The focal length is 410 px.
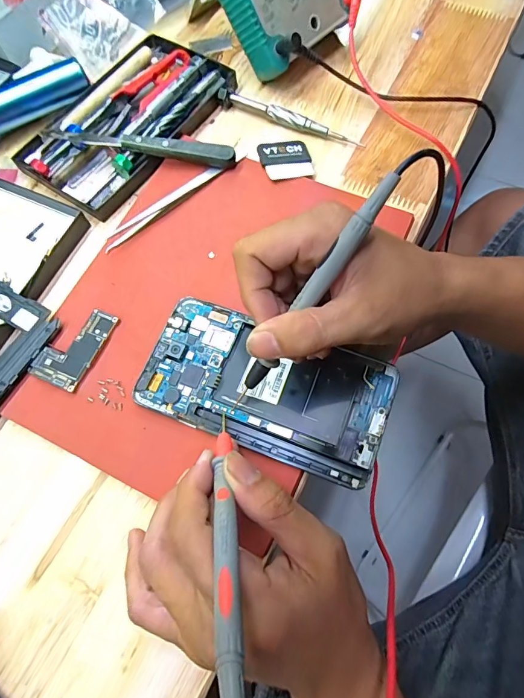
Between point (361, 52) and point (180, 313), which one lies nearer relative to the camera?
point (180, 313)

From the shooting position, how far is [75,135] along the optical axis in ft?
1.049

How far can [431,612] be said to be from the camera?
37.0 cm

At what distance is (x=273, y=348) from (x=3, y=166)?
0.309m

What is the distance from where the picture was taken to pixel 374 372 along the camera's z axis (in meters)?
0.251

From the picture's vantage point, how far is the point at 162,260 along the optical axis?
0.297 meters

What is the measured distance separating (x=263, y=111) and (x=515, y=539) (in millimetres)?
452

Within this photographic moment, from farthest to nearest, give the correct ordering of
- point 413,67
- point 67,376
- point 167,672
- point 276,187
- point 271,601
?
point 413,67 → point 276,187 → point 67,376 → point 167,672 → point 271,601

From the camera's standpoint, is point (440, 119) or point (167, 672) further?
point (440, 119)

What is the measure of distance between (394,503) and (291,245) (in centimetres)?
87.6

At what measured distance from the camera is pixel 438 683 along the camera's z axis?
0.324 metres

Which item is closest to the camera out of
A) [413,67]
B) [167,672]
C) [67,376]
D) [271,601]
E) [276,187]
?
[271,601]

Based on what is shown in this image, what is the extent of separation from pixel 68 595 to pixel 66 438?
8.6cm

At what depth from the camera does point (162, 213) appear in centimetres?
31.1

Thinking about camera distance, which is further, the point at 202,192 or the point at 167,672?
the point at 202,192

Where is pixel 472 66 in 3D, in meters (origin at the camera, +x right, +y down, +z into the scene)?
(0.181, -0.244, 0.354)

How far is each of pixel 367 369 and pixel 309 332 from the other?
0.077 meters

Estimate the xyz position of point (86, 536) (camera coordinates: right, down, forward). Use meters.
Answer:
(-0.101, 0.108, 0.239)

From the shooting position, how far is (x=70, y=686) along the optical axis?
210mm

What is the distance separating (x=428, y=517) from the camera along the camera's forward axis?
35.37 inches

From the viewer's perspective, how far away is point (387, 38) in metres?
0.374

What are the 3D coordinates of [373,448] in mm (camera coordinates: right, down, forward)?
(64, 57, 235)
